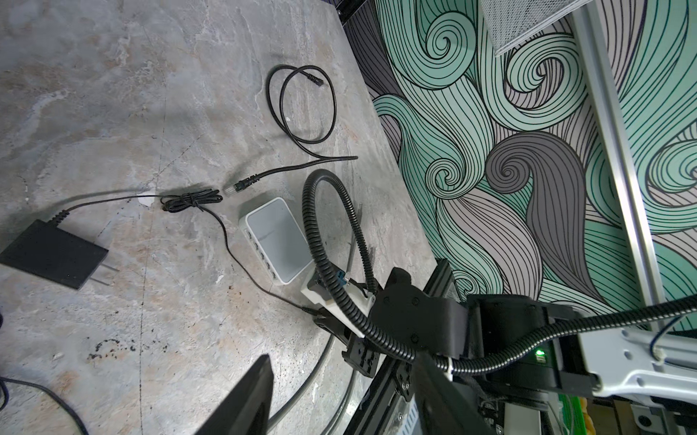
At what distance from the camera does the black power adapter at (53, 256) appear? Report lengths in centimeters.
19.2 cm
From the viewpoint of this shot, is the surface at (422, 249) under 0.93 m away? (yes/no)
yes
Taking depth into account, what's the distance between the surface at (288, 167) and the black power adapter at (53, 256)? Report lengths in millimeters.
275 mm
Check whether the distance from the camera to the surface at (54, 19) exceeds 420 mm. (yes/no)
no
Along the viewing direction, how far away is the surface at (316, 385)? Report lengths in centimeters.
35.7 cm
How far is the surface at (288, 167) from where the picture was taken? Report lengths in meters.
0.403 m
